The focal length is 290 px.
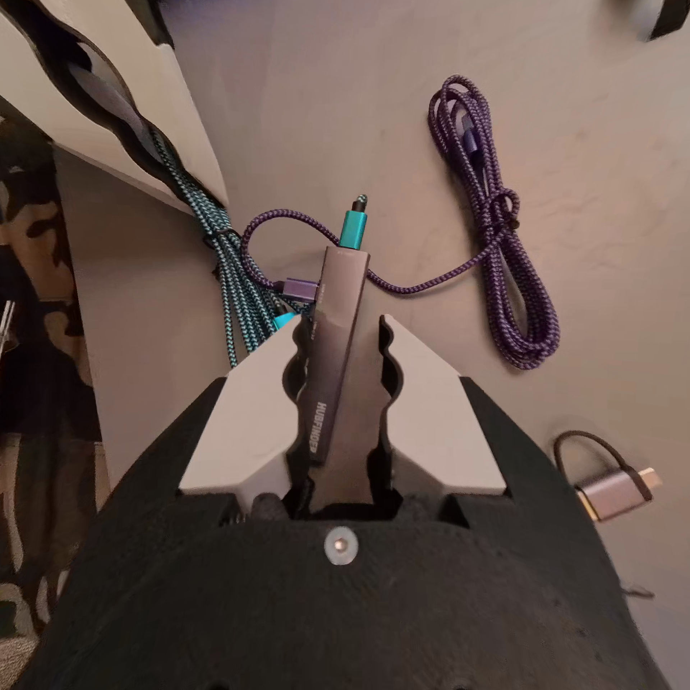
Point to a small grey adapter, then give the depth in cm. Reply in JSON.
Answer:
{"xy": [612, 493], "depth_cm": 13.4}

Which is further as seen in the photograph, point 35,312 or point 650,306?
point 35,312

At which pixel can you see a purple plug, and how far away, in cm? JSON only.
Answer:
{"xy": [300, 290], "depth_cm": 14.7}

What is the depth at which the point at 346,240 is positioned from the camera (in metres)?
0.14

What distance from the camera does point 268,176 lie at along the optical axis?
0.18 m

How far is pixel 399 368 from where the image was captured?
0.320 feet

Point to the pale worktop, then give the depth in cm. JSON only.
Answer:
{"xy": [298, 111], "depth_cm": 19.2}

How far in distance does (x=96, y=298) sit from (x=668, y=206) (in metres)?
0.34

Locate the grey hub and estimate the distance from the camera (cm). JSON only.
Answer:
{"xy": [336, 359], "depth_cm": 14.3}

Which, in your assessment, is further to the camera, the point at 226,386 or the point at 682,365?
the point at 682,365

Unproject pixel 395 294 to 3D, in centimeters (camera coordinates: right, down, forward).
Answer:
(2.9, -2.9, 16.4)

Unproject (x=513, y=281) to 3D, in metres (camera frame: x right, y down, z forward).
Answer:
(0.092, -0.035, 0.159)

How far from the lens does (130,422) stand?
165 mm

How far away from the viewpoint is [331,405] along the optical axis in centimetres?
14.4

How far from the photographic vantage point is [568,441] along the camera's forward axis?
5.58 inches

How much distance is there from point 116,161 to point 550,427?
9.49 inches

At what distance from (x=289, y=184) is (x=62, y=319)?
8.18 inches

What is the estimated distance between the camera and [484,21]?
0.623 ft

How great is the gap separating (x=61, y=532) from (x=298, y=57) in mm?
357

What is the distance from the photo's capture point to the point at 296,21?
0.20 m

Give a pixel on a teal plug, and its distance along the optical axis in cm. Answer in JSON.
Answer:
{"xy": [352, 229], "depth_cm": 14.2}

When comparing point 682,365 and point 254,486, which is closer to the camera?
point 254,486
